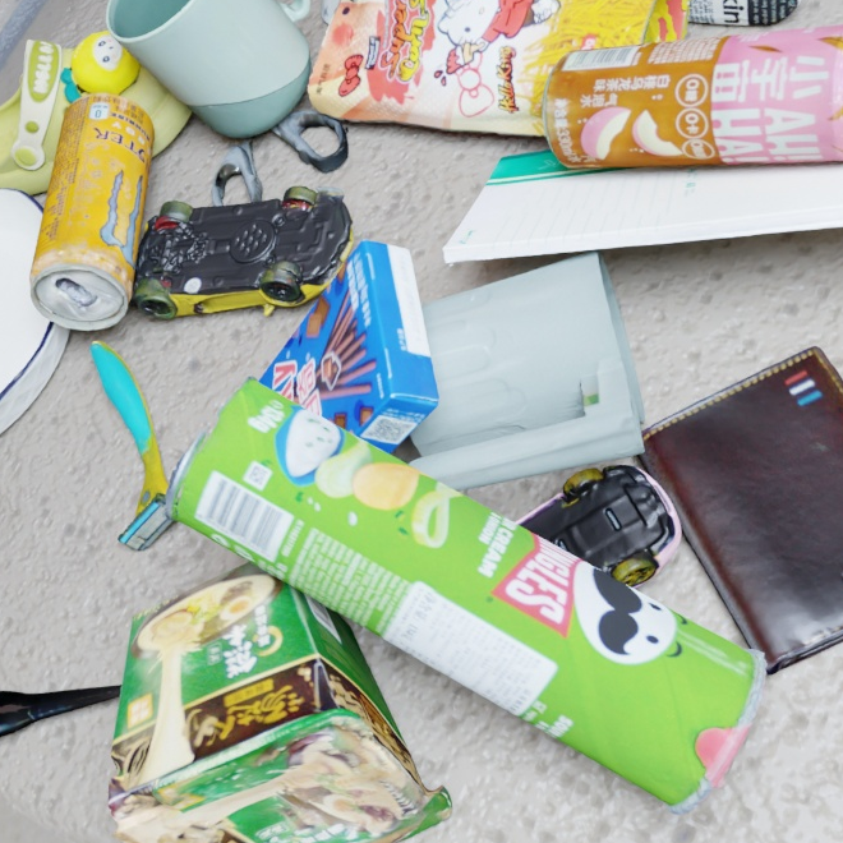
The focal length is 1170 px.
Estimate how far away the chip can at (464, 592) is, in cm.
47.2
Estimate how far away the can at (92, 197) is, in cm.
69.8
